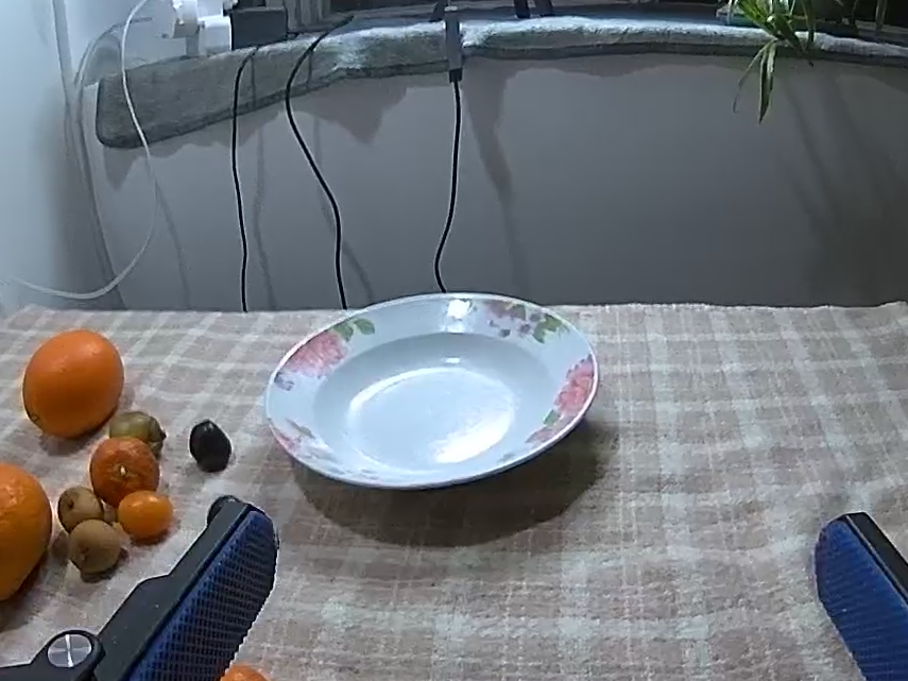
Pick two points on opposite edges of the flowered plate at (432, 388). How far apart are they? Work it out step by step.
Real span: about 17.7 cm
Edges: (269, 420), (596, 361)
Apparent span = sqrt((596 - 269)^2 + (420 - 361)^2) = 332 px
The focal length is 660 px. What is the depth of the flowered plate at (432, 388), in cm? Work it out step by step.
Depth = focal length * real span / apparent span = 660 * 17.7 / 332 = 35.2 cm
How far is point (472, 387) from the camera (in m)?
0.38
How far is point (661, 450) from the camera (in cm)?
33.6
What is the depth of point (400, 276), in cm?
67.8
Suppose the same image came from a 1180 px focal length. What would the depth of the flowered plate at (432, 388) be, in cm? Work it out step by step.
Depth = focal length * real span / apparent span = 1180 * 17.7 / 332 = 62.9 cm
